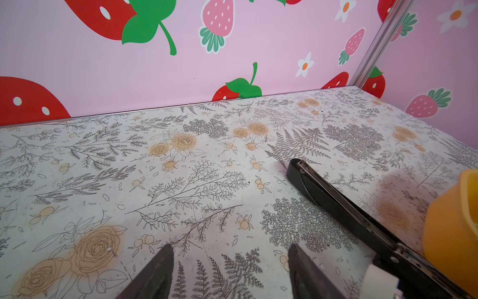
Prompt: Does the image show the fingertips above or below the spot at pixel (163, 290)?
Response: above

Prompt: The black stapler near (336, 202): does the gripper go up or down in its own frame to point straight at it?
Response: down

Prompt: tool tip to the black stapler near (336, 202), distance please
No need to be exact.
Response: 17 centimeters

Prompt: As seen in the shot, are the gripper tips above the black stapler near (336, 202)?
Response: no

